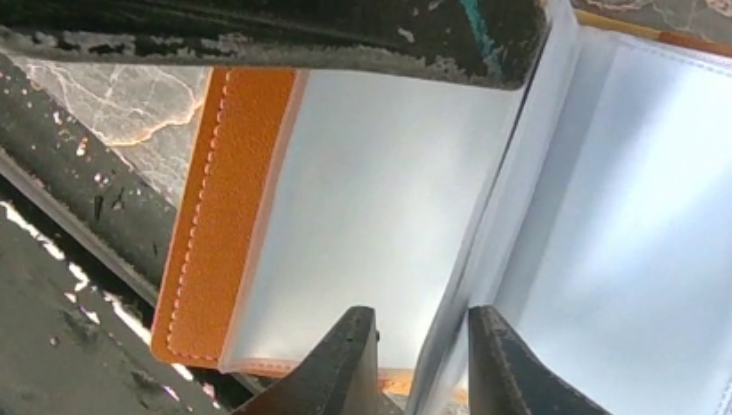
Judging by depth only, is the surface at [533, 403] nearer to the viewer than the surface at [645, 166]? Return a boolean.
True
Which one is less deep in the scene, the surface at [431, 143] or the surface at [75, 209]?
The surface at [431, 143]
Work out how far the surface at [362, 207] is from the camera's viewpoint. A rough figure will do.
17 cm
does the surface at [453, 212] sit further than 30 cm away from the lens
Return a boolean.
False
